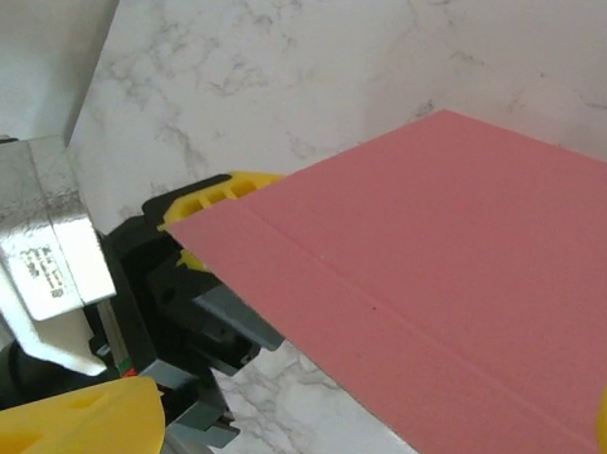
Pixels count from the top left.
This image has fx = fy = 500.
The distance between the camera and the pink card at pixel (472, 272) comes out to 15.4 centimetres.
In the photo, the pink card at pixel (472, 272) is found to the right of the gripper.
